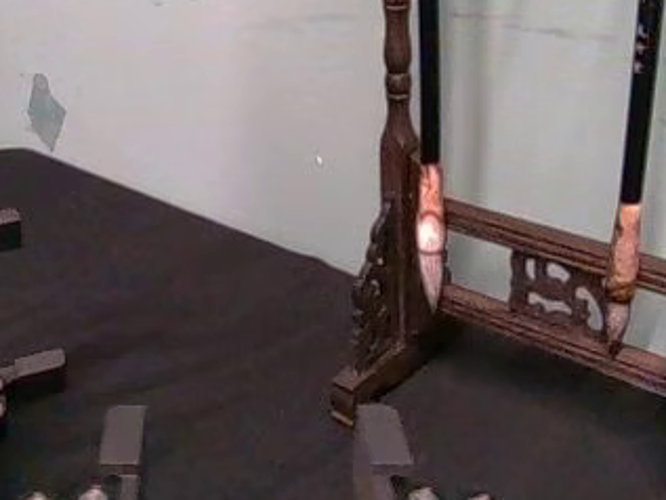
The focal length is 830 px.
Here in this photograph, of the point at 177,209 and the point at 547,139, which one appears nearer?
the point at 547,139

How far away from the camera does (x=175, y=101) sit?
0.599 metres

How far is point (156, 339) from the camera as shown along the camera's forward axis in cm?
49.5

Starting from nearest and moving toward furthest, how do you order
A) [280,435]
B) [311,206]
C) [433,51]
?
[433,51] < [280,435] < [311,206]

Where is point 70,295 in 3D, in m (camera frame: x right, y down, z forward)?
(-0.175, 0.031, 0.541)

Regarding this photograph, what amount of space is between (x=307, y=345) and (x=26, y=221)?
285 mm

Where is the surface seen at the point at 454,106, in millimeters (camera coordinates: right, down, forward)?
(62, -75, 438)

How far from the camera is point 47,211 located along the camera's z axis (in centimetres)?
65.1

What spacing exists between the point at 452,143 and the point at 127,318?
8.92 inches

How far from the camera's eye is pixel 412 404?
17.20 inches

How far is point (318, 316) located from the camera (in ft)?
1.664

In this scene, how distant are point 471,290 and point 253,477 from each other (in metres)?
0.136

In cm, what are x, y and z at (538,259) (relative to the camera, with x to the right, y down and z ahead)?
(8.7, 0.3, 37.3)

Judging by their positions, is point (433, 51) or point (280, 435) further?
point (280, 435)

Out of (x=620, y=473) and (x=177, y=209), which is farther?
(x=177, y=209)

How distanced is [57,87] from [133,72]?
0.119m

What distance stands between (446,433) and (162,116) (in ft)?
1.080

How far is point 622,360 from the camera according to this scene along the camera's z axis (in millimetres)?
365

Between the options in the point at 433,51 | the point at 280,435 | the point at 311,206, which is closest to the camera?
the point at 433,51

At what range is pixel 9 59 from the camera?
73.1 centimetres

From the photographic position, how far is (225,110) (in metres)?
0.565

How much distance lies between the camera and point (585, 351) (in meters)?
0.375

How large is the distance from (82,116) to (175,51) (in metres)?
0.160
